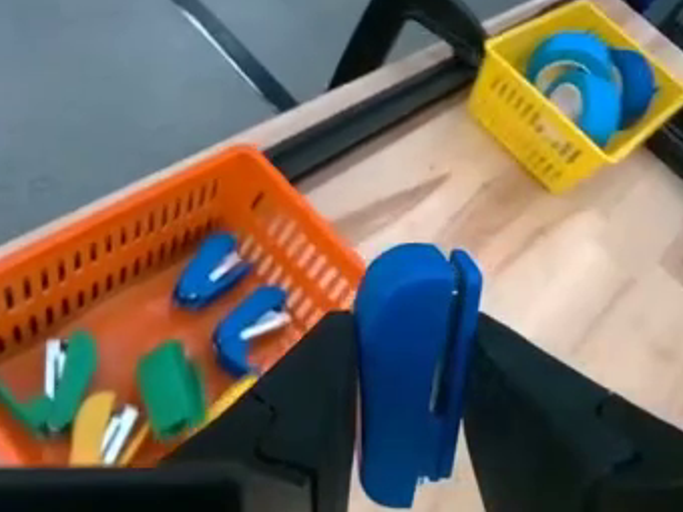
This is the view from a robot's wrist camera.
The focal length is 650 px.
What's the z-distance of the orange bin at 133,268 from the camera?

approx. 11.5in

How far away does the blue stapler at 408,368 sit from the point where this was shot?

approx. 3.9in

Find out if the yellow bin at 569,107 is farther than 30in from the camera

no

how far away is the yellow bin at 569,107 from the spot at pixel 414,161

approx. 4.5in

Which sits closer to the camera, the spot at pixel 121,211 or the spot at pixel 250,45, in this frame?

the spot at pixel 121,211

